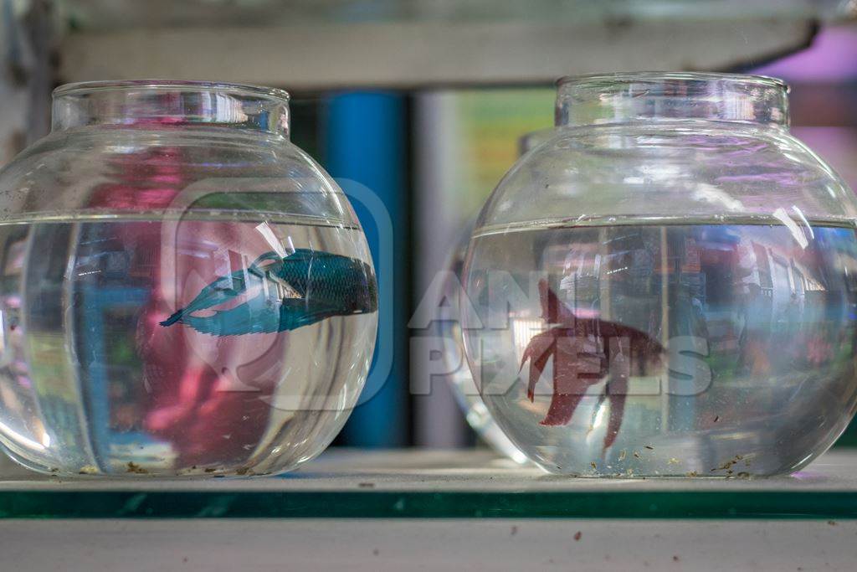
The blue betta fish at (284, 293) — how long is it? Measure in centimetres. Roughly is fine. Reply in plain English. Approximately 6 centimetres.
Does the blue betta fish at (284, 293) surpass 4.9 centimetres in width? No.
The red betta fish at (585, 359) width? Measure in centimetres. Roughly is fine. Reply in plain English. I'd say 3 centimetres.
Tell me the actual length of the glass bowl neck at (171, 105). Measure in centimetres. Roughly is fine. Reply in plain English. Estimated 7 centimetres.
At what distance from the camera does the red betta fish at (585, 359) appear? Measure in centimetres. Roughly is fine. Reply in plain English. Depth: 50 centimetres.
